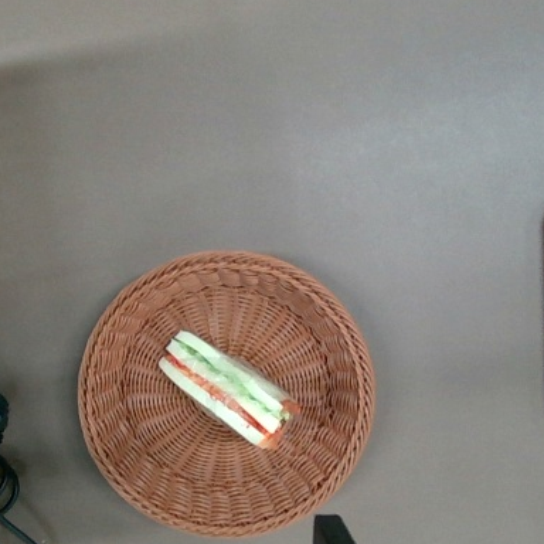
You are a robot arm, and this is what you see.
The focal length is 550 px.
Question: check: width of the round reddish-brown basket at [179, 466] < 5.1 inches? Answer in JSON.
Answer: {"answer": false}

